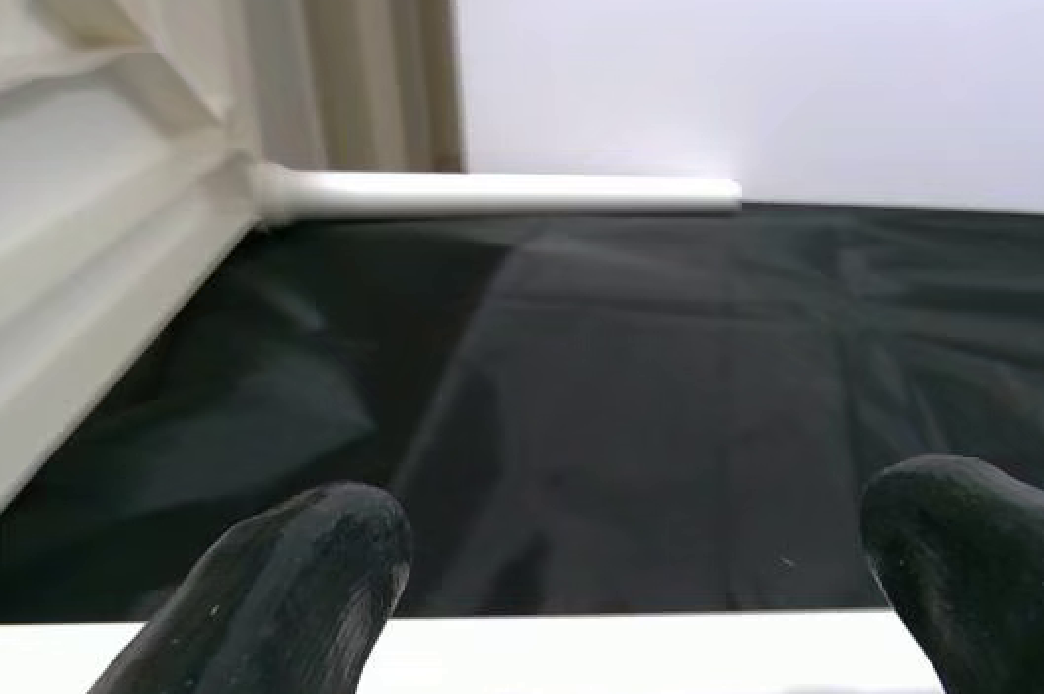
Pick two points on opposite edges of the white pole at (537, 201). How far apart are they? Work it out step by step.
Physical size ≈ 35.7 cm
Edges: (254, 191), (737, 209)
Size in pixels = √((737 − 254)² + (209 − 191)²) = 483 px
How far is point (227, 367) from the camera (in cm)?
40.7
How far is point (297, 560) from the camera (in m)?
0.07
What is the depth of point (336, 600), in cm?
8.0
